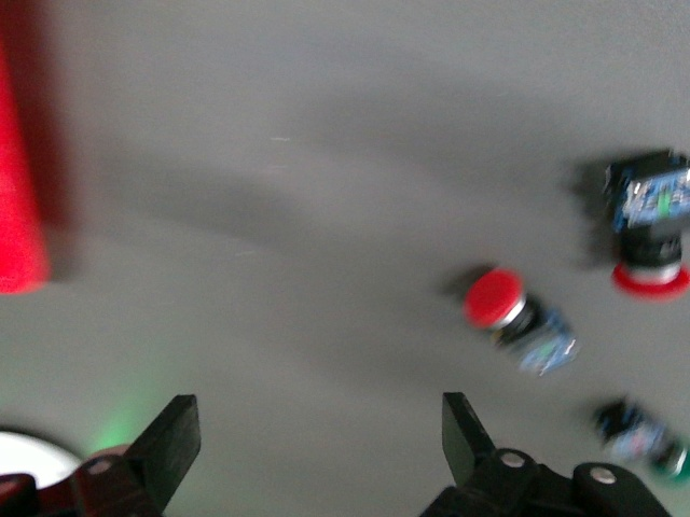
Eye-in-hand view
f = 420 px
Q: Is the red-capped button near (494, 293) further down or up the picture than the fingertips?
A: up
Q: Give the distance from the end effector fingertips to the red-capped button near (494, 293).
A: approximately 158 mm
